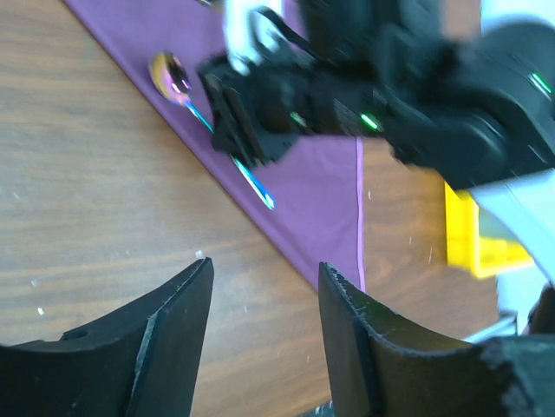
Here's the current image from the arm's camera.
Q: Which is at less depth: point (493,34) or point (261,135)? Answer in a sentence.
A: Point (493,34) and point (261,135) differ in depth, and the closer of them is point (493,34).
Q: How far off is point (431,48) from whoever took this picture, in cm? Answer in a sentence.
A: The depth of point (431,48) is 18.8 centimetres.
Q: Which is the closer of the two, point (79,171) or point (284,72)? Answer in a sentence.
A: Of point (79,171) and point (284,72), the shallower in depth is point (284,72).
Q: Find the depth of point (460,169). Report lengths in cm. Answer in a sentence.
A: From where the picture was taken, point (460,169) is about 17.9 centimetres away.
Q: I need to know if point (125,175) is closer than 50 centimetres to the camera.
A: yes
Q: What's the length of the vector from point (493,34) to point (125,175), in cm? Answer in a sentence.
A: Point (493,34) and point (125,175) sit about 31.8 centimetres from each other.
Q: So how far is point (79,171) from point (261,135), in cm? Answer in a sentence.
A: The segment joining point (79,171) and point (261,135) has a length of 18.1 centimetres.
